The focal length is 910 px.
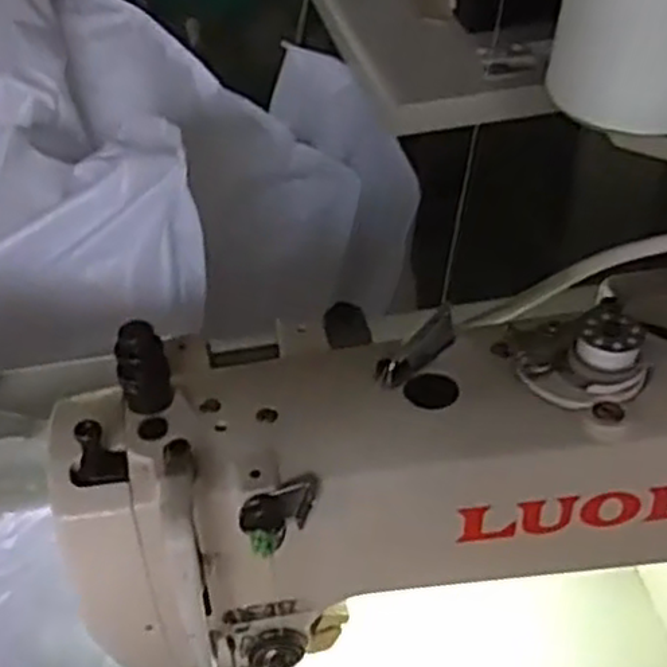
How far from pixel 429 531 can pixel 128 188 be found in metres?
0.72

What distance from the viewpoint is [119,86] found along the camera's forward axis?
137.5 centimetres

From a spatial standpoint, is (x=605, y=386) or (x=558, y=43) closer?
(x=605, y=386)

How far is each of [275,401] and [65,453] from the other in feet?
0.27

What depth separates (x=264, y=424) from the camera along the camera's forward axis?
0.34 metres

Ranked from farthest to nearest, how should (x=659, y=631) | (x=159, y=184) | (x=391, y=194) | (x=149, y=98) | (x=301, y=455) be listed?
(x=149, y=98)
(x=391, y=194)
(x=159, y=184)
(x=659, y=631)
(x=301, y=455)

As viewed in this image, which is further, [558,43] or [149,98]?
[149,98]

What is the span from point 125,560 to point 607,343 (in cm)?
19.7

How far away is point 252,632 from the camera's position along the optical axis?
366 mm

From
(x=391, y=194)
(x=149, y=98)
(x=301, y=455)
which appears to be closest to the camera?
(x=301, y=455)

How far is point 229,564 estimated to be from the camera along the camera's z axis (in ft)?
1.11

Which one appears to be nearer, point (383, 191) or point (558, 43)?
point (558, 43)

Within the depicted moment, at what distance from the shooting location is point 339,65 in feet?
4.29

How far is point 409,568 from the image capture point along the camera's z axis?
0.36m

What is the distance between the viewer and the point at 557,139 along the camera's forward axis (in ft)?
4.55

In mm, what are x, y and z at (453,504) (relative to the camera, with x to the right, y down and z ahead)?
(46, 65, 343)

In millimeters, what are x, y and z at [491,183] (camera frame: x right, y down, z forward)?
(241, -225, 1451)

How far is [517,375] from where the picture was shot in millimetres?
361

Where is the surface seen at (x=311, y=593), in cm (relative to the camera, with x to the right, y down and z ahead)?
(-0.9, 10.6, 36.2)

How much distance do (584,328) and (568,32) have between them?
52.1 centimetres

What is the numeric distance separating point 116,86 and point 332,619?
3.701ft

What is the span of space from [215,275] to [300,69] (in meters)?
0.31

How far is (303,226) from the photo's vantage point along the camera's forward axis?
52.40 inches
